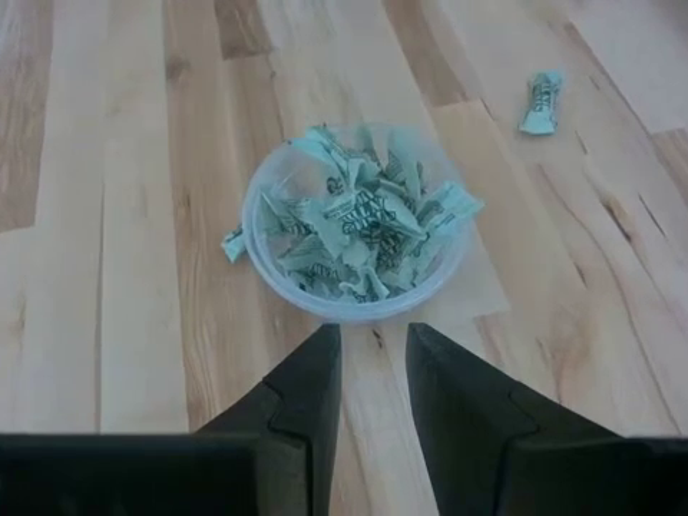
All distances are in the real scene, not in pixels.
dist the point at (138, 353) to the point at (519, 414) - 8.9 inches.
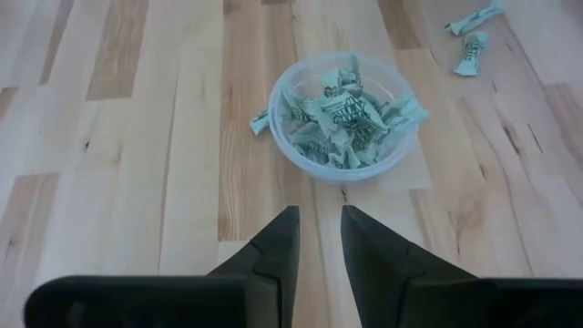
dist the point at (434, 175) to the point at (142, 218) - 9.5 inches.
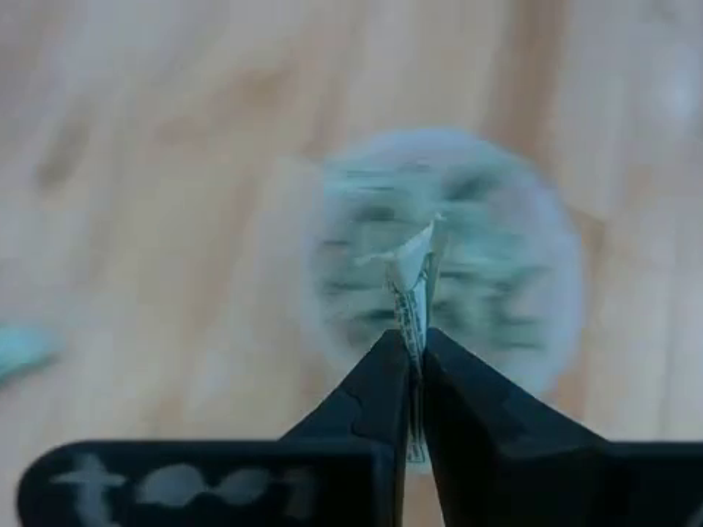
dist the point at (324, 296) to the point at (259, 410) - 2.1 inches.
